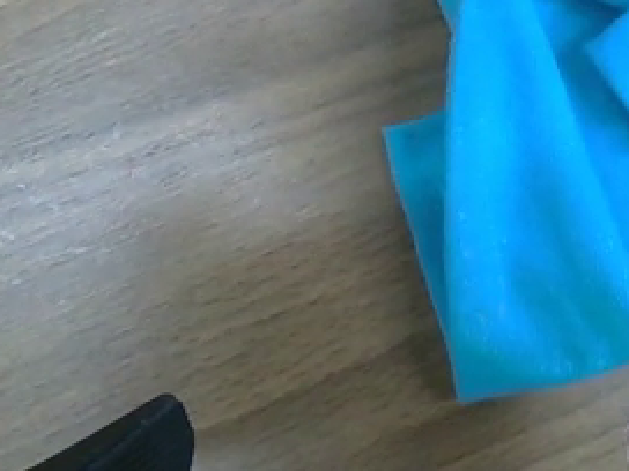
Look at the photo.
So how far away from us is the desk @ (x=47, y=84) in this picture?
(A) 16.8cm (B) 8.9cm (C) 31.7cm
A
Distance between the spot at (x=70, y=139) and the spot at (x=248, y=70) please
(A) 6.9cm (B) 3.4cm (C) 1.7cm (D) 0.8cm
B
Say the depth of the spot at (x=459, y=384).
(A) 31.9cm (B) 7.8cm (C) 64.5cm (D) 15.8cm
D
